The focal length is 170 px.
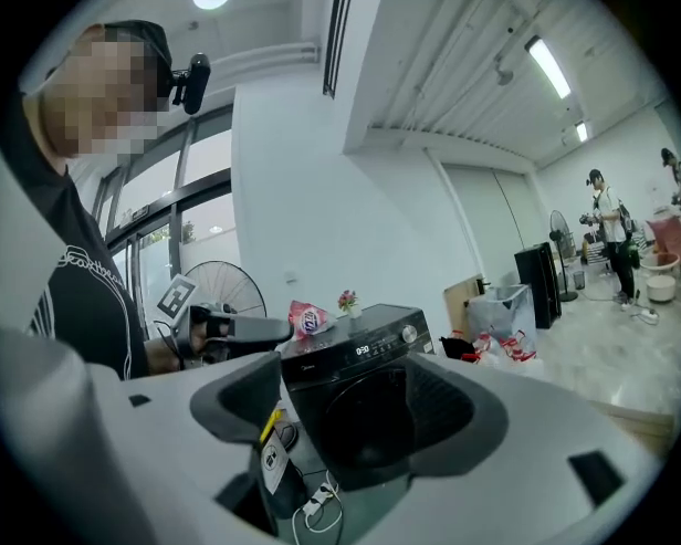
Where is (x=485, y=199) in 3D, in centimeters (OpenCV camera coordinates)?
(228.0, -114.5, 201.3)

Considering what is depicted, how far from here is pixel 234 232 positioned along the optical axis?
1597mm

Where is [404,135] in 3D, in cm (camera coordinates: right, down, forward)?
(76.5, -164.6, 160.5)

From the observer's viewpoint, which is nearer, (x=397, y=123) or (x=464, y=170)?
(x=397, y=123)

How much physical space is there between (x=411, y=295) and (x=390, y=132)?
1.869 metres

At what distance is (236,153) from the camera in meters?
1.391

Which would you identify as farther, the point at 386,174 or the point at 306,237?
the point at 386,174

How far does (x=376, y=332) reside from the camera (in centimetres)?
57.3

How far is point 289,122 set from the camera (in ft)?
5.028

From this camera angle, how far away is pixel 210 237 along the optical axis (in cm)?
155.9

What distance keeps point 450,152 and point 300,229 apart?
244.9 centimetres

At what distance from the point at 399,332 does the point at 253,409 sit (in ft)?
1.997

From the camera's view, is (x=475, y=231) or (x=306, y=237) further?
(x=475, y=231)

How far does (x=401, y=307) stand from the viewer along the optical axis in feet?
2.531

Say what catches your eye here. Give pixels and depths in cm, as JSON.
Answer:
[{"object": "dial", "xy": [409, 333], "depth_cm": 57.4}]

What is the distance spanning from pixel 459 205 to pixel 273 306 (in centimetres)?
225.7

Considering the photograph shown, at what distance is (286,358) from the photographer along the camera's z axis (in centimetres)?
53.5

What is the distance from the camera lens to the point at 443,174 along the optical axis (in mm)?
1718
